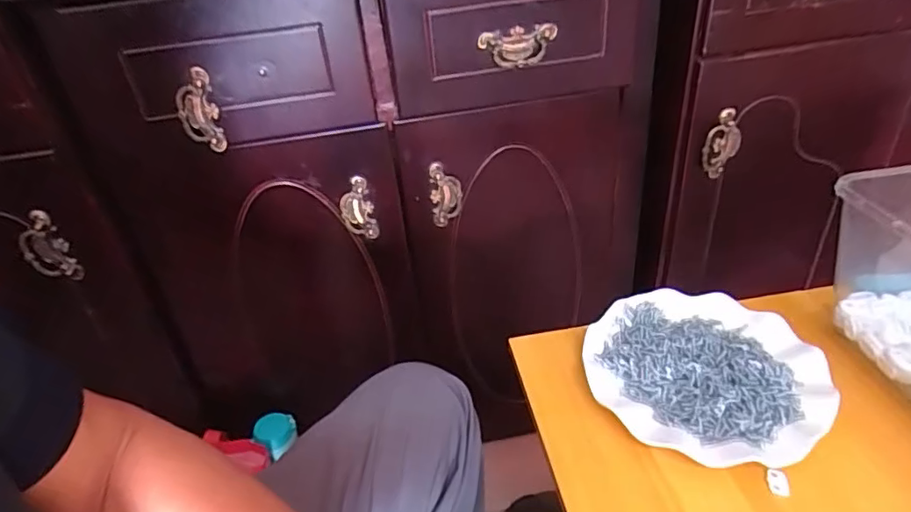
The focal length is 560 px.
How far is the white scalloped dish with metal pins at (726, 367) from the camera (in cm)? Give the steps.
Opposite edges: (585, 333), (834, 423)
Physical size ≈ 22.0 cm
Size in the image = √((834 - 585)² + (423 - 333)²) = 265 px
Depth = focal length · physical size / size in the image = 560 · 22.0 / 265 = 46.5 cm
